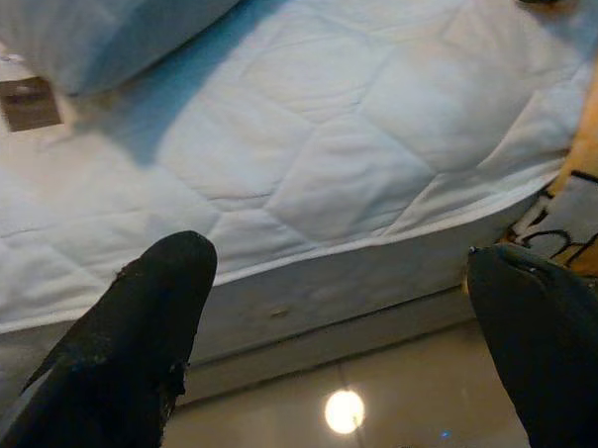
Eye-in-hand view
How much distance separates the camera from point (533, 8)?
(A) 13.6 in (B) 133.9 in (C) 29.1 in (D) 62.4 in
A
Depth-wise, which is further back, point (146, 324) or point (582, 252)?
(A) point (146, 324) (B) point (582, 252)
B
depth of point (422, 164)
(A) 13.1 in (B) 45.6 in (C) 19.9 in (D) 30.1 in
A
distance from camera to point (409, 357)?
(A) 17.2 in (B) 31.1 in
B
